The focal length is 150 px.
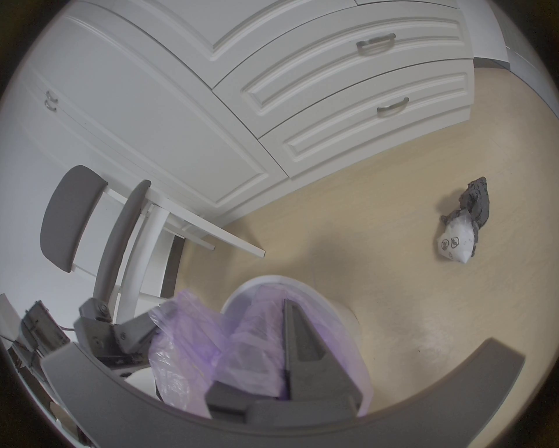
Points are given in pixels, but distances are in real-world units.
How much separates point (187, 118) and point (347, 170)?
0.542 metres

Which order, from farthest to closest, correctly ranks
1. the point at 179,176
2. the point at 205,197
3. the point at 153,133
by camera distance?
1. the point at 205,197
2. the point at 179,176
3. the point at 153,133

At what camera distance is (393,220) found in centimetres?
34.6

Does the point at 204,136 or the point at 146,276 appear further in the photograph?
the point at 146,276

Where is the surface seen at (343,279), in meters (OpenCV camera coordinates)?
(0.166, 0.142, 0.362)

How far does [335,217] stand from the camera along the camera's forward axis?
1.495 feet

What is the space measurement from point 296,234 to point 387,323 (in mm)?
366

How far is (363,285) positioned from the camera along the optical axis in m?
0.327

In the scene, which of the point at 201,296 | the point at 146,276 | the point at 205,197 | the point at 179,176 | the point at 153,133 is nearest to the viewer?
the point at 153,133

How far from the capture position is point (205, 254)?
2.654ft

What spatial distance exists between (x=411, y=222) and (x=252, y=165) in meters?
0.504

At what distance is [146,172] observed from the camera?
1.449 feet

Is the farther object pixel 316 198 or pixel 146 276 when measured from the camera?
pixel 146 276

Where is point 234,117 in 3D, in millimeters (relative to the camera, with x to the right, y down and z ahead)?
(-121, -285, 344)

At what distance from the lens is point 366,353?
0.246 m

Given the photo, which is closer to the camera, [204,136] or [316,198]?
[204,136]

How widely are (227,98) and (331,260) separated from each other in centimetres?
50.8

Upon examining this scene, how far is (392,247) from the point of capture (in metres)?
0.322

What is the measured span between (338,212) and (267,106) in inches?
14.37

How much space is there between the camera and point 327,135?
15.66 inches

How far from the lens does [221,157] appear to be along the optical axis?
0.447 m

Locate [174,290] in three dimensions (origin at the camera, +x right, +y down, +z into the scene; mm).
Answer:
(-733, 458, 875)

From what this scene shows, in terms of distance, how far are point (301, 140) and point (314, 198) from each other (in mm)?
208
